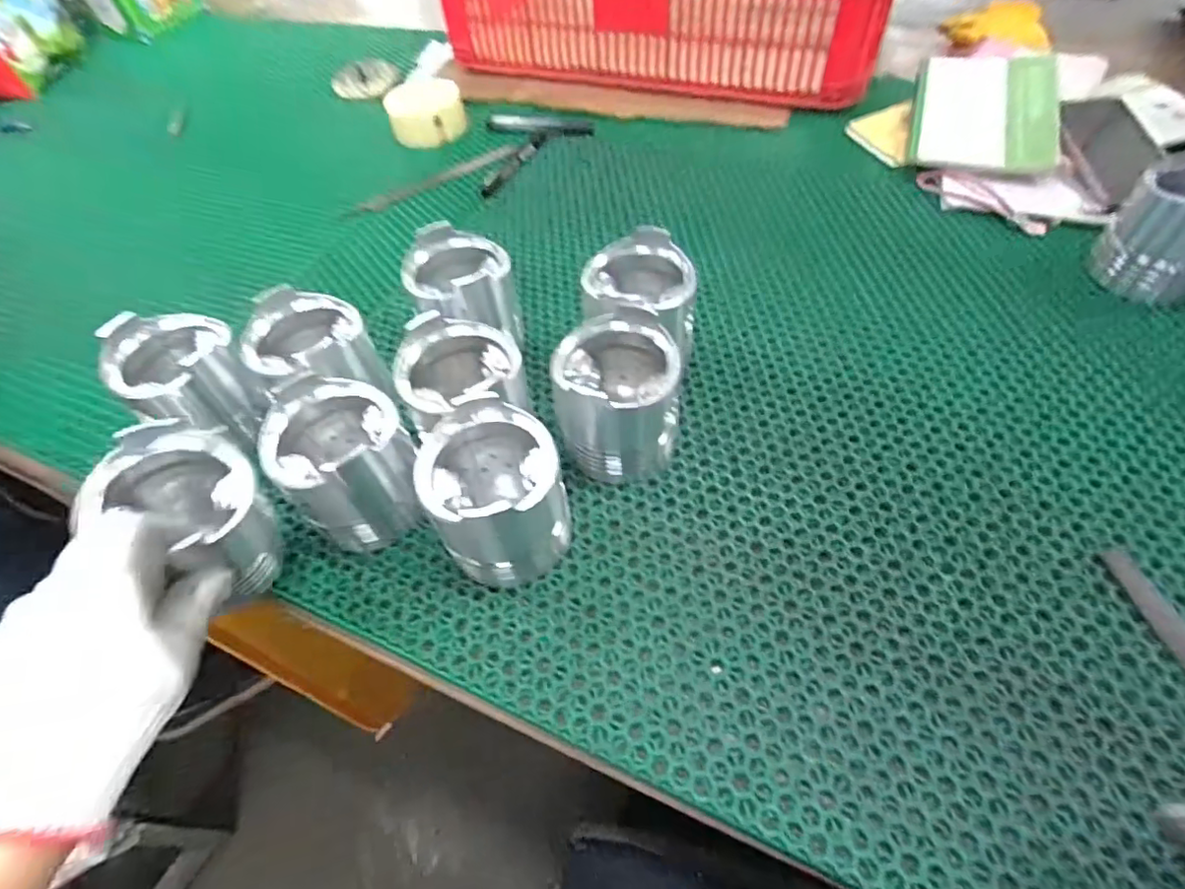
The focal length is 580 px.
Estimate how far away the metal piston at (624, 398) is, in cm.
41.9
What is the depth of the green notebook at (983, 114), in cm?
64.5
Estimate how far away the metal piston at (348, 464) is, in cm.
39.8
